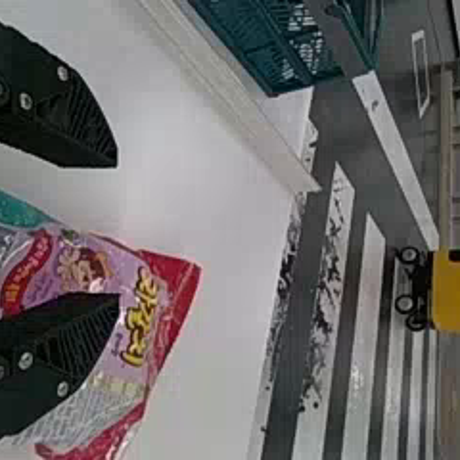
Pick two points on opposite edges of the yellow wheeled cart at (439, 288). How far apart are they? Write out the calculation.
Real span ≈ 75.4 cm
Endpoints: (438, 327), (441, 249)
Apparent span = √((441 - 438)² + (327 - 249)²) = 78 px
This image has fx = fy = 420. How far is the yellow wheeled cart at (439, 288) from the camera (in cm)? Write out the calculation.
Distance from the camera = focal length · real span / apparent span = 420 · 75.4 / 78 = 406.0 cm
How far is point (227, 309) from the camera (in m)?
0.508
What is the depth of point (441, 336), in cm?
601.8
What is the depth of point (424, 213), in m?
5.528
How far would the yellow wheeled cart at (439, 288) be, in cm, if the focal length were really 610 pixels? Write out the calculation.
Distance from the camera = focal length · real span / apparent span = 610 · 75.4 / 78 = 589.7 cm
